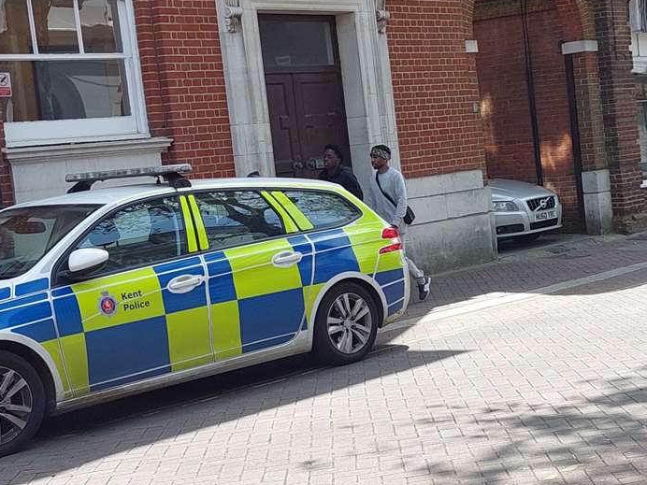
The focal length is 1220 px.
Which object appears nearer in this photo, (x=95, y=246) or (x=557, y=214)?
(x=95, y=246)

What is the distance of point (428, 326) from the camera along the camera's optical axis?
11540 millimetres

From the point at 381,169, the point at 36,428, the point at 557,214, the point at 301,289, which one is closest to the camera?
the point at 36,428

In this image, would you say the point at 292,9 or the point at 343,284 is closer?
the point at 343,284

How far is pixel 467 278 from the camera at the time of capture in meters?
14.9

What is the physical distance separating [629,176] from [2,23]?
998 centimetres

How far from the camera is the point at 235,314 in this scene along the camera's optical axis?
353 inches

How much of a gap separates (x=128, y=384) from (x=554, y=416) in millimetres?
2965

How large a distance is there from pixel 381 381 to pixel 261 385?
101cm

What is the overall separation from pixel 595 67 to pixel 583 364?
1034 centimetres

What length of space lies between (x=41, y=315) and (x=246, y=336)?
5.40 feet

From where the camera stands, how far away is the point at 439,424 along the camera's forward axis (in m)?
7.32

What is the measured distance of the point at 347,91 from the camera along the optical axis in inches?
591

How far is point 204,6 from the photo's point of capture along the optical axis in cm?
1321

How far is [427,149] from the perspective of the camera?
50.7ft

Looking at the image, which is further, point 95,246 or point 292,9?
point 292,9

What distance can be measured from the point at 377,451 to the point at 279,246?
112 inches

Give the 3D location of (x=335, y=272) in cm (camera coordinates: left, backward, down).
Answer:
(-10, -974, 23)

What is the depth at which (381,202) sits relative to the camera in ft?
44.3

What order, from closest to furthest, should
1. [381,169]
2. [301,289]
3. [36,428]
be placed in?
[36,428]
[301,289]
[381,169]

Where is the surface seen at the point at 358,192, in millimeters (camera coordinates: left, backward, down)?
(-414, -14258, -587)

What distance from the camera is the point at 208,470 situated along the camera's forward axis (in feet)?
22.6

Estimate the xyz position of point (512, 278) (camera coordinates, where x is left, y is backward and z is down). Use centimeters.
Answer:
(-224, -1436, 44)
